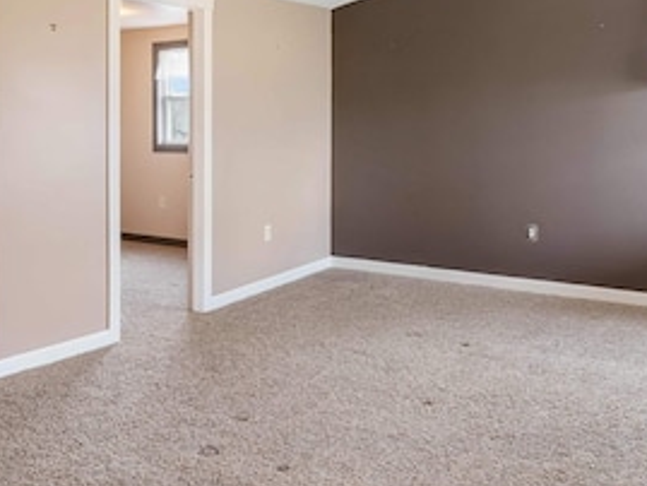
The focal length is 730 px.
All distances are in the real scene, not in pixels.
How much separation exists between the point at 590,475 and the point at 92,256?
8.56 ft

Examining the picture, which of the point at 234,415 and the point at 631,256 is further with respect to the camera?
the point at 631,256

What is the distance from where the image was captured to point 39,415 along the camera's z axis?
3.11 metres

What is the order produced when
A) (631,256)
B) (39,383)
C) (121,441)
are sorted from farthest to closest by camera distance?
(631,256) → (39,383) → (121,441)

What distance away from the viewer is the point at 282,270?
5.70 m

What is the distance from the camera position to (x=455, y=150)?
5739 millimetres

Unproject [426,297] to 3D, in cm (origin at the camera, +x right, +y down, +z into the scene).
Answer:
(71, 35, 536)

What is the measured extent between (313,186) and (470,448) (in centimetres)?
337

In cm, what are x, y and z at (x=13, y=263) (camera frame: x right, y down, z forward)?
(-155, 10, 355)

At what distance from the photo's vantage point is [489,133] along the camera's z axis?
5595 mm

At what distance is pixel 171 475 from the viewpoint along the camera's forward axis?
2.65 metres

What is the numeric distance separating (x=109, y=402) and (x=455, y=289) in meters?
3.02

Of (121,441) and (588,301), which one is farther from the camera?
(588,301)

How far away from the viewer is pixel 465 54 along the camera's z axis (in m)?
5.58

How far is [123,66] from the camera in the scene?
292 inches

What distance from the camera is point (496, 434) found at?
123 inches

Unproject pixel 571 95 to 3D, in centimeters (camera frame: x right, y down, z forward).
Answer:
(174, -107, 527)

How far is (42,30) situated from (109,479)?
2.22 metres

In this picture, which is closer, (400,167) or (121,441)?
(121,441)

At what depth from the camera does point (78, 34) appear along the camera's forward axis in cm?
370

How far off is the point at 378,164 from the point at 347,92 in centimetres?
67

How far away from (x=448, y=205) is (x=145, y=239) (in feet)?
11.0

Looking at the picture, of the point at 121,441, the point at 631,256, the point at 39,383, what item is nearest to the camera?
the point at 121,441
